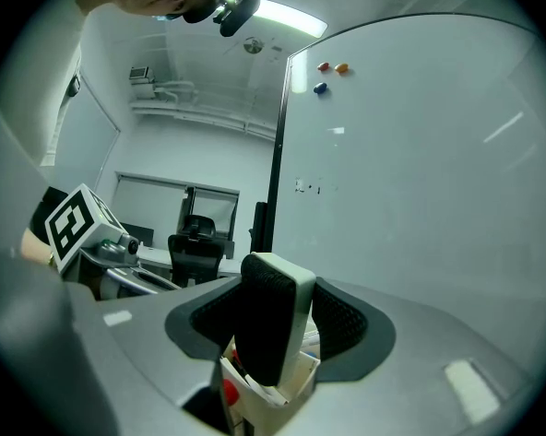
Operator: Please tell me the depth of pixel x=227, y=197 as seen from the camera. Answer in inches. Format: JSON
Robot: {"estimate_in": 88.4}
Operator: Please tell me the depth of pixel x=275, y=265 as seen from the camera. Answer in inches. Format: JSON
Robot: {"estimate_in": 3.9}
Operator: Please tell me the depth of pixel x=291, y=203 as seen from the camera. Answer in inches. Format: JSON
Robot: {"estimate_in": 8.3}
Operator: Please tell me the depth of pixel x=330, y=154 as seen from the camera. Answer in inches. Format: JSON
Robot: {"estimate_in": 7.1}
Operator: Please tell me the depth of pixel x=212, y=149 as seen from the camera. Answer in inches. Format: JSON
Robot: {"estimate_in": 81.3}
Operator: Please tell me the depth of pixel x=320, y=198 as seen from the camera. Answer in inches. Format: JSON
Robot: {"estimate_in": 7.1}
